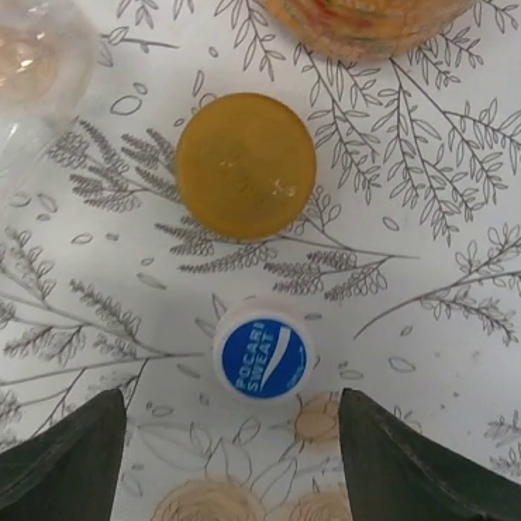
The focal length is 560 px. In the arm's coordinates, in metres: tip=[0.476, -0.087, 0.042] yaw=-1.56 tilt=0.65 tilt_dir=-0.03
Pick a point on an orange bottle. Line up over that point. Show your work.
Orange bottle: at (344, 21)
Spot straight below the gripper: (231, 386)
Gap right in the image ≈ 0.024 m
Gap up in the image ≈ 0.091 m
Image right, in the arm's axes = (cos(yaw), sin(yaw)) = (cos(-1.56), sin(-1.56)) = (0.011, -1.000)
Image up, in the arm's axes = (-sin(yaw), cos(yaw)) = (1.000, 0.011)
Move = gap right × image right + gap up × image up = 0.024 × (0.011, -1.000) + 0.091 × (1.000, 0.011) = (0.091, -0.023) m
New position = tip + move = (0.476, -0.087) + (0.091, -0.023) = (0.567, -0.110) m
Distance to move = √(0.091² + (-0.023)²) = 0.094 m
Lined up to begin with (within 0.02 m)? 0.094 ≥ 0.02, so no
